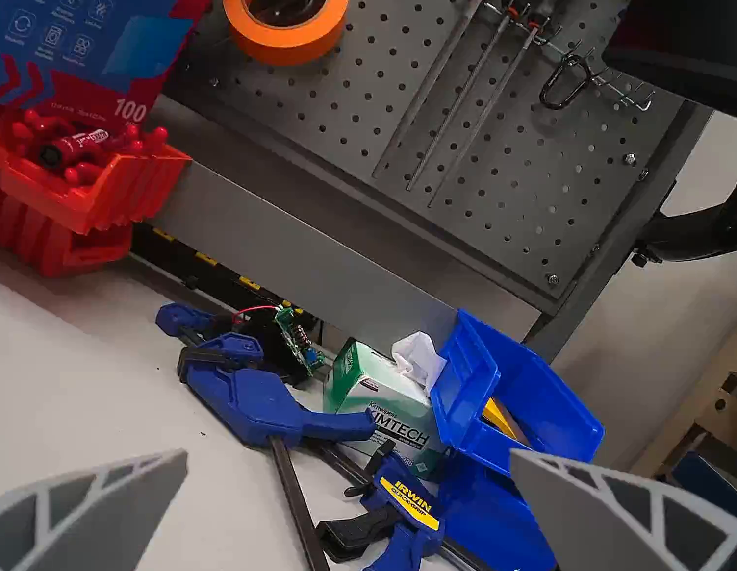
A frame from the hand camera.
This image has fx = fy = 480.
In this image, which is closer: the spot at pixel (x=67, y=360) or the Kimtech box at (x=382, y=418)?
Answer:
spot at pixel (x=67, y=360)
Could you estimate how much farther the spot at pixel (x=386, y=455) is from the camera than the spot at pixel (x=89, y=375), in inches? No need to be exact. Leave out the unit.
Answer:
3
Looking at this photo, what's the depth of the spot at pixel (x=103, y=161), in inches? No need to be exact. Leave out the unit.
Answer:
14
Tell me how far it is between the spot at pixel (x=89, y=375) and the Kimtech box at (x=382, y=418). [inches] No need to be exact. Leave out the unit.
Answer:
10
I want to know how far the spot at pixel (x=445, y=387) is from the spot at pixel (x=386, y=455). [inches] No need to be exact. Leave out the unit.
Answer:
3
